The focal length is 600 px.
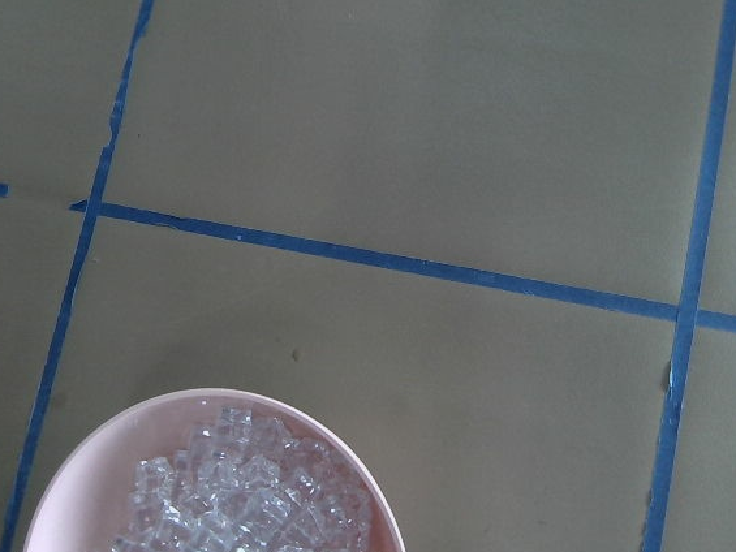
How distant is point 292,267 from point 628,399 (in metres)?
0.23

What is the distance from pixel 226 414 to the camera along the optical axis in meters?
0.35

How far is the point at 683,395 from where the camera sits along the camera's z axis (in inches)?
14.45

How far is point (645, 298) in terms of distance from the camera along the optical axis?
0.38 m

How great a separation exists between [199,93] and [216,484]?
270 mm

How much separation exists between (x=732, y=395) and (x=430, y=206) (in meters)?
0.21

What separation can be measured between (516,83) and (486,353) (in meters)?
0.18

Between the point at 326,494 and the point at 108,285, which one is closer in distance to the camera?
the point at 326,494

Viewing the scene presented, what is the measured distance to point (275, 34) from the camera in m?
0.43

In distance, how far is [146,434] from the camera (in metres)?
0.34

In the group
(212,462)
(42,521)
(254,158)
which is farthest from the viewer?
(254,158)

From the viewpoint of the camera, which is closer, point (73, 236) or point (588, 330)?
point (588, 330)

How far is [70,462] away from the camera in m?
0.31

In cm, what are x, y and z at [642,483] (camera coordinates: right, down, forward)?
(16.4, 12.4, 36.4)

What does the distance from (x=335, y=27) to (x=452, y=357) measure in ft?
0.80

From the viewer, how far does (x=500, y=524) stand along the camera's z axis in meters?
0.37

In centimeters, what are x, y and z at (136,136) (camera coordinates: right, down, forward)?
(-16.9, -10.2, 43.6)

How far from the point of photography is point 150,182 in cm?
43.0

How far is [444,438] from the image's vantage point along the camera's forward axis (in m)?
0.38

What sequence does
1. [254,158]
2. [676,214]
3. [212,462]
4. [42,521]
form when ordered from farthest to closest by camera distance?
[254,158]
[676,214]
[212,462]
[42,521]

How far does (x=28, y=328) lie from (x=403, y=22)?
34.5 cm

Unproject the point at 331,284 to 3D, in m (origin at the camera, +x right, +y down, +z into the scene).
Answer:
(-0.025, 0.006, 0.404)

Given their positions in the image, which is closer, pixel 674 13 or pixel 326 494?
pixel 326 494
